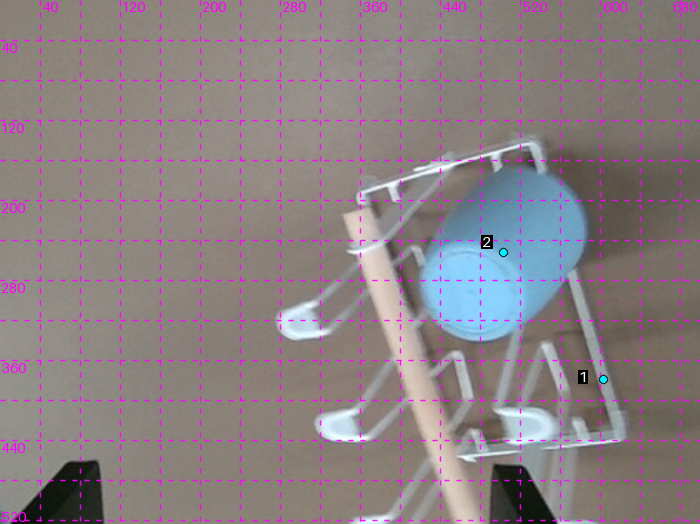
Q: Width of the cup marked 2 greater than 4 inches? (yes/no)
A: no
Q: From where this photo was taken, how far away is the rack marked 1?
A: ~18.6 inches
